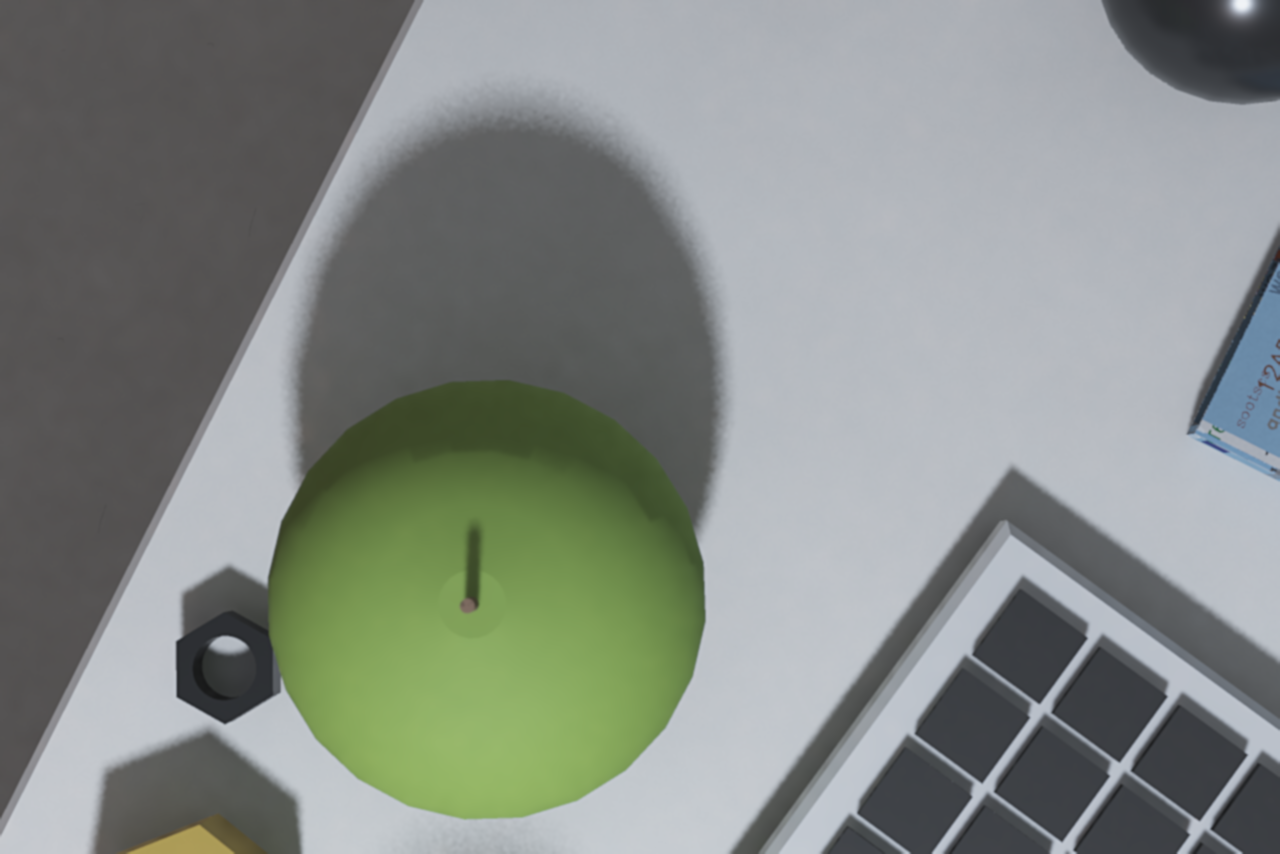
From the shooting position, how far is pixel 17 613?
1269 millimetres

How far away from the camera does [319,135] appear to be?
4.190 ft

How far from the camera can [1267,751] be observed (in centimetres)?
48.6

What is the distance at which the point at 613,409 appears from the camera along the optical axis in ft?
1.655

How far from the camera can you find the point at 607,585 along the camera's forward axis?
0.434m

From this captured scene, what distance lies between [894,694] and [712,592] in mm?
43

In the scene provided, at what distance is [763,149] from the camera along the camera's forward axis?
50.6 cm

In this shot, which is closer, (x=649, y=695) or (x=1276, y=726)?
(x=649, y=695)

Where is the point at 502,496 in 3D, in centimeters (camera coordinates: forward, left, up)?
(43.2, 2.4, -1.2)

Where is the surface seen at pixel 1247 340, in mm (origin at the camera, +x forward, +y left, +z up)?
(494, -120, 17)

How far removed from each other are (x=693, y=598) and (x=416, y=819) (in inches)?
3.47

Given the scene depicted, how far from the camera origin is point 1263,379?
0.493 metres

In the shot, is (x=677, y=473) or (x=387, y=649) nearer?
(x=387, y=649)

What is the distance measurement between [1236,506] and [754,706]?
10.5 cm

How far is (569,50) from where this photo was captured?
0.507m

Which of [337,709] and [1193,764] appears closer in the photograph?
[337,709]

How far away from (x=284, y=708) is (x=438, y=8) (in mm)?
145
